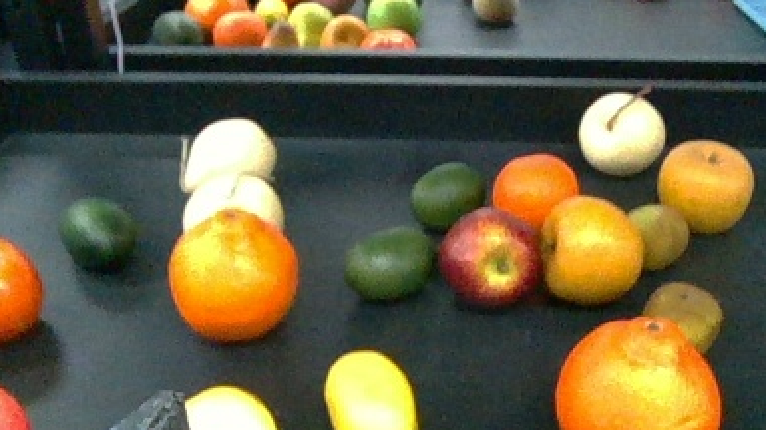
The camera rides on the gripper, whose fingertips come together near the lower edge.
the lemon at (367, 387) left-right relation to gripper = Left.
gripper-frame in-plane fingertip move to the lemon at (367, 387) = 5.9 cm left, 28.1 cm down.
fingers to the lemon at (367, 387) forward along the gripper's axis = 34.1 cm.
